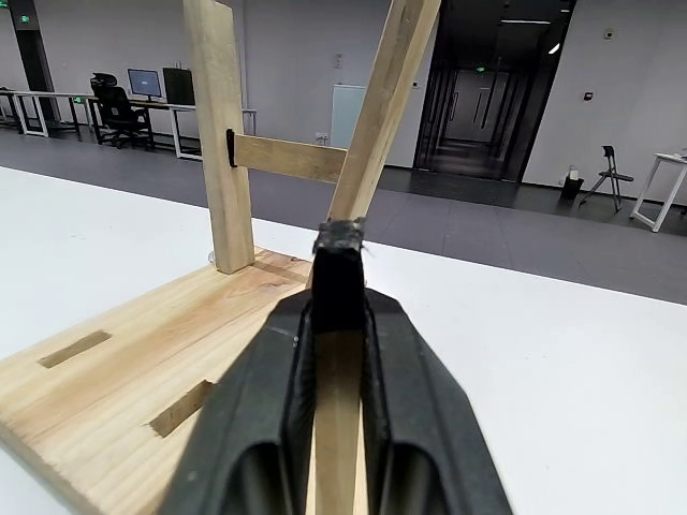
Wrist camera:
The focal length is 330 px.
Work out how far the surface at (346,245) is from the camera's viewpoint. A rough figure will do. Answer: About 81 mm.
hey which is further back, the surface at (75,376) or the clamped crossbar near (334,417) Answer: The surface at (75,376).
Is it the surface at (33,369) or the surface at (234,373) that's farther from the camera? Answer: The surface at (33,369).
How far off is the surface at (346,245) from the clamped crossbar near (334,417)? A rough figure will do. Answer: About 47 mm.
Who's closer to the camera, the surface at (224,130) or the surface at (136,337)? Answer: The surface at (136,337).
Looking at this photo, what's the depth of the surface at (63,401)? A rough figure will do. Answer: About 150 mm.
